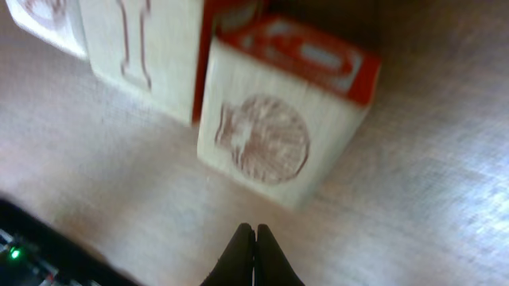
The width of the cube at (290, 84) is 0.029 metres.
